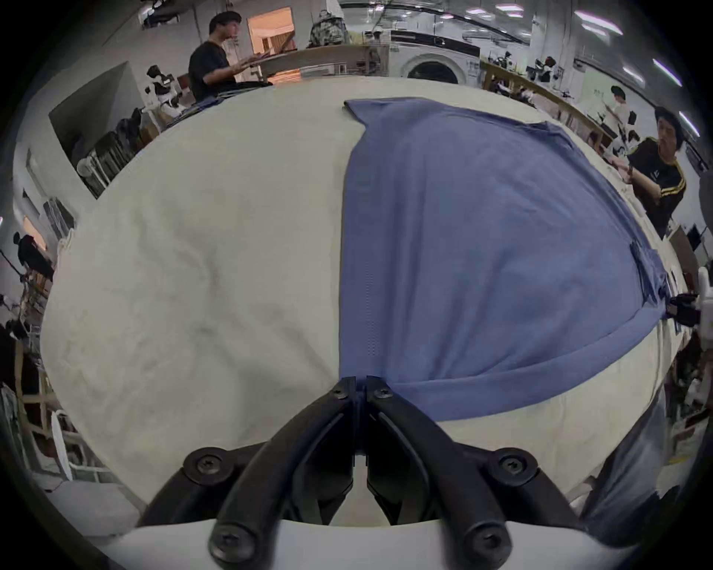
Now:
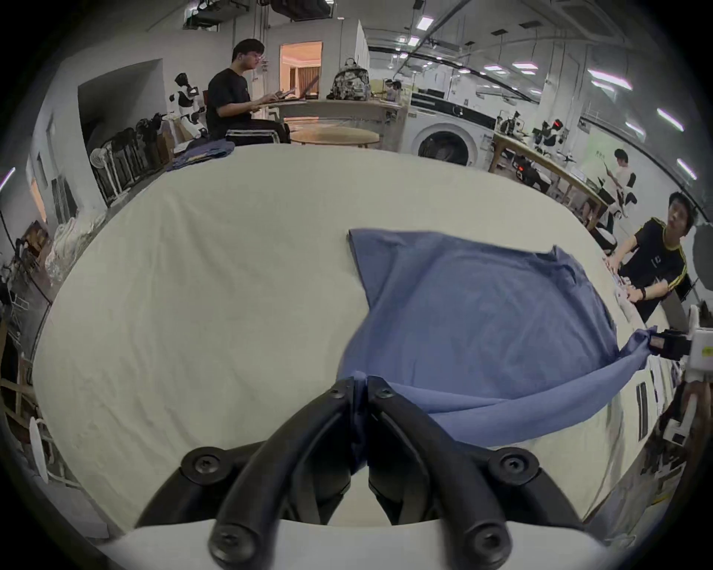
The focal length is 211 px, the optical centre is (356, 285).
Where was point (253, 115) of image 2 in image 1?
[237, 77]
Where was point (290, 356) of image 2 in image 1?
[295, 163]
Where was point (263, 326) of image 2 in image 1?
[267, 155]
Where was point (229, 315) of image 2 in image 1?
[235, 159]
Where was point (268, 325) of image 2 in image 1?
[272, 153]
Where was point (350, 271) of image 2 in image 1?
[348, 120]
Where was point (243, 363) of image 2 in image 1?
[246, 178]
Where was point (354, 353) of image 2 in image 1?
[359, 153]
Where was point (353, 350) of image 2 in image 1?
[357, 152]
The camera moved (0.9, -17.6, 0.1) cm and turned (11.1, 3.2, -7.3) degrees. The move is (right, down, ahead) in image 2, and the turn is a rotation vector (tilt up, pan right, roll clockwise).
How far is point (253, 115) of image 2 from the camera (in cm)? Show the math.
Same point in image 1: (237, 77)
Lens distortion: too large to triangulate
Depth ≈ 108.0 cm
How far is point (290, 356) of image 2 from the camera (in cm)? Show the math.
Same point in image 1: (295, 163)
Lens distortion: too large to triangulate
Depth ≈ 21.3 cm
